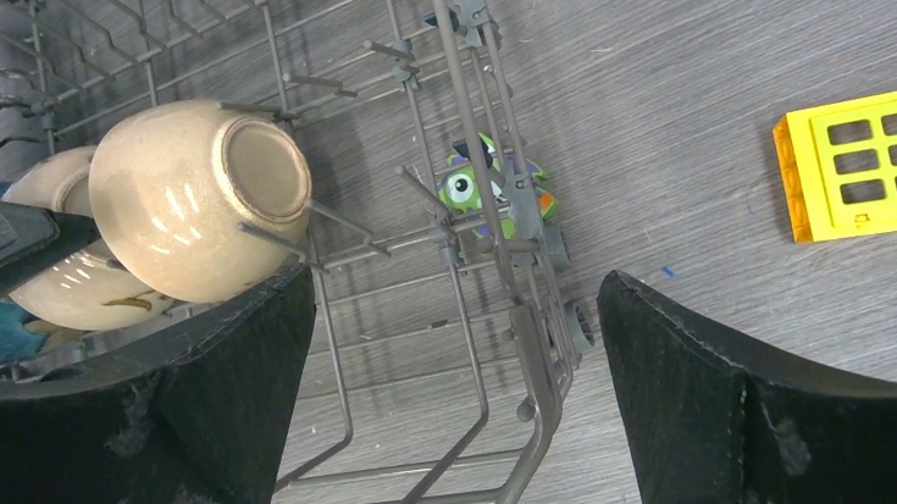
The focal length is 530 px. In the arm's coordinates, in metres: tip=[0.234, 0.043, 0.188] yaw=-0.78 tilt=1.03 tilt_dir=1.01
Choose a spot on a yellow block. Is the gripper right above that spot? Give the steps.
Yellow block: at (884, 155)
Spot straight below the gripper: (561, 281)
Gap right in the picture ≈ 0.154 m
Gap up in the picture ≈ 0.057 m
Picture right, in the arm's axes = (cos(yaw), sin(yaw)) = (cos(-0.78), sin(-0.78)) = (0.711, -0.703)
Picture up, in the arm's axes = (-sin(yaw), cos(yaw)) = (0.703, 0.711)
Move = gap right · picture right + gap up · picture up = 0.154 · (0.711, -0.703) + 0.057 · (0.703, 0.711) = (0.150, -0.068) m
Goal = tip + move = (0.234, 0.043) + (0.150, -0.068) = (0.384, -0.025) m
Length of the move = √(0.150² + (-0.068)²) = 0.165 m
Lined up (within 0.02 m)? 0.165 ≥ 0.02, so no
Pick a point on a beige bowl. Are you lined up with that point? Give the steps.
Beige bowl: at (200, 171)
Spot straight below the gripper: (561, 281)
Gap right in the picture ≈ -0.155 m
Gap up in the picture ≈ 0.053 m
Picture right, in the arm's axes = (cos(yaw), sin(yaw)) = (cos(-0.78), sin(-0.78)) = (0.711, -0.703)
Picture up, in the arm's axes = (-sin(yaw), cos(yaw)) = (0.703, 0.711)
Move = gap right · picture right + gap up · picture up = -0.155 · (0.711, -0.703) + 0.053 · (0.703, 0.711) = (-0.073, 0.147) m
Goal = tip + move = (0.234, 0.043) + (-0.073, 0.147) = (0.161, 0.190) m
Length of the move = √((-0.073)² + 0.147²) = 0.164 m
Lined up (within 0.02 m)? 0.164 ≥ 0.02, so no
